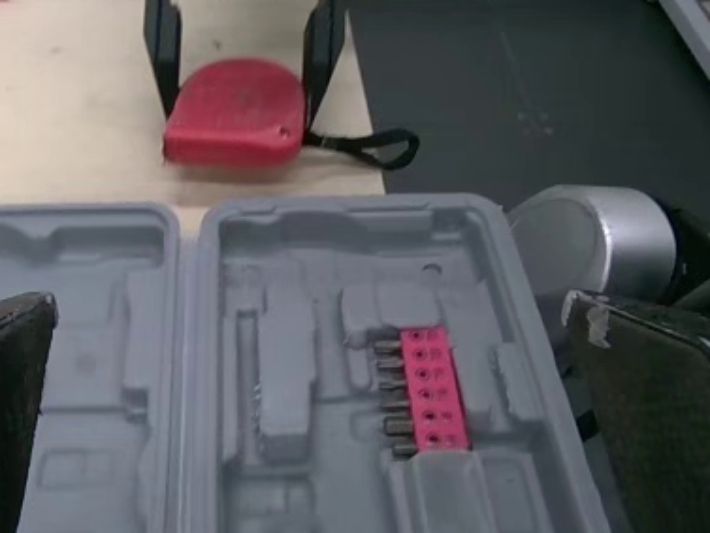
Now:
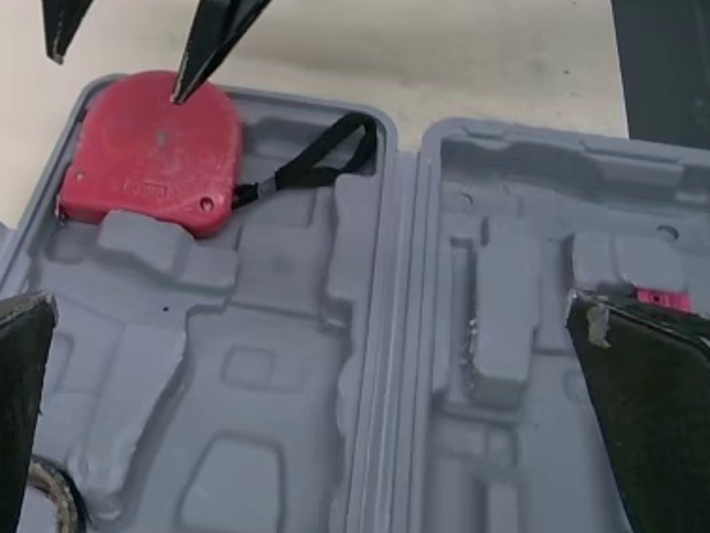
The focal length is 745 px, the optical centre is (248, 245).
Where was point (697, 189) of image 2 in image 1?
[450, 227]
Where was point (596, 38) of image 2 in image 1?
[359, 103]
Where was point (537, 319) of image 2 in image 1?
[314, 373]
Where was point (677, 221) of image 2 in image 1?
[440, 258]
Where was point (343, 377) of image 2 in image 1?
[142, 462]
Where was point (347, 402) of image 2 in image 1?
[148, 485]
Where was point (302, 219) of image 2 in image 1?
[102, 317]
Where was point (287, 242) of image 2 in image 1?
[89, 341]
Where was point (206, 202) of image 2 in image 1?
hidden
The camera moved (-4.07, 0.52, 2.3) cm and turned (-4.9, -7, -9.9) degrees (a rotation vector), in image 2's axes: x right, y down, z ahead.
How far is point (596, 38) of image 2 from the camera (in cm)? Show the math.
Same point in image 1: (359, 103)
Lens distortion: small
Without the rotation = (359, 103) rotated by (4.9, 7, 9.9) degrees = (487, 61)
Disparity in x = 487 - 596 = -109 px
Pixels from centre = 487 - 248 = 239 px
Depth = (focal length · move right - pixels from centre · move ahead) / disparity = (745 · (-4.07) - 239 · 2.3) / (-109) = (-3032.15 - 549.7) / (-109) = -3581.85 / (-109) = 32.9 cm
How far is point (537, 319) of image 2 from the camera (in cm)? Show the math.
Same point in image 1: (314, 373)
Lens distortion: small
Without the rotation = (314, 373) rotated by (4.9, 7, 9.9) degrees = (388, 327)
Disparity in x = 388 - 537 = -149 px
Pixels from centre = 388 - 248 = 140 px
Depth = (focal length · move right - pixels from centre · move ahead) / disparity = (745 · (-4.07) - 140 · 2.3) / (-149) = (-3032.15 - 322) / (-149) = -3354.15 / (-149) = 22.5 cm
